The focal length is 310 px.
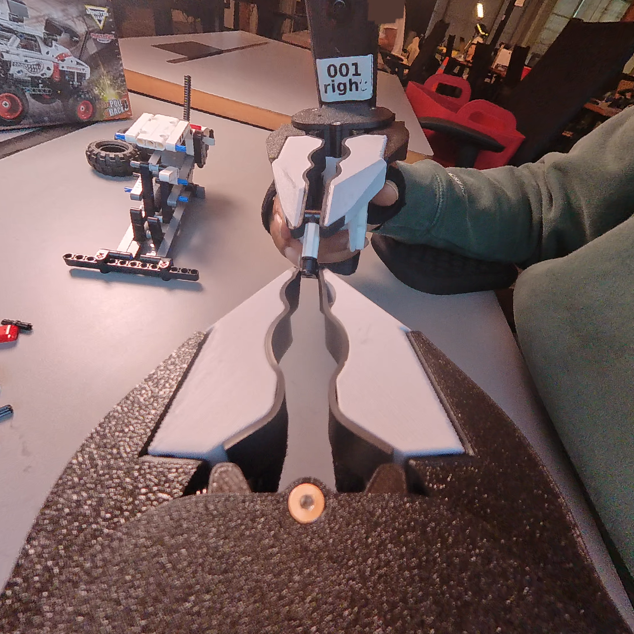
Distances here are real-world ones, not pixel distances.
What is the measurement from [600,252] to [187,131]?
375 millimetres

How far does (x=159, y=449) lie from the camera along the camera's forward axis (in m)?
0.065

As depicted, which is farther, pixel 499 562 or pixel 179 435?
pixel 179 435

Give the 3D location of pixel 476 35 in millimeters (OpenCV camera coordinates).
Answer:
(2383, -4228, 4534)

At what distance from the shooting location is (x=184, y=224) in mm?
329

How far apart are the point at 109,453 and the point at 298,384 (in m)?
0.168

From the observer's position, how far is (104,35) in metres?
0.405

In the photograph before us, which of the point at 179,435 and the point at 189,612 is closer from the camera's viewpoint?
the point at 189,612

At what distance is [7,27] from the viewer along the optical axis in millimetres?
334

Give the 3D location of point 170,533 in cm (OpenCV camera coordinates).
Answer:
(-2.3, 3.3, 4.9)

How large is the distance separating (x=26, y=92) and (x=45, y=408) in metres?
0.434

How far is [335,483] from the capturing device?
0.188m

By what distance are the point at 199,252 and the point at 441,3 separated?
671.4cm

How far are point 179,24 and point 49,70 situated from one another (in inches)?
159.73

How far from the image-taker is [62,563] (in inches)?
1.95

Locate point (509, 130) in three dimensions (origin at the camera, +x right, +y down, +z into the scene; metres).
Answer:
(0.549, -0.535, 0.878)

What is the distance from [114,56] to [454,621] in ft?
2.092

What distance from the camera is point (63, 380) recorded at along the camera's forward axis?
0.635ft

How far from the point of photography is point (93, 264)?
25.0cm

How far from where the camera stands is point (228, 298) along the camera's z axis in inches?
10.67
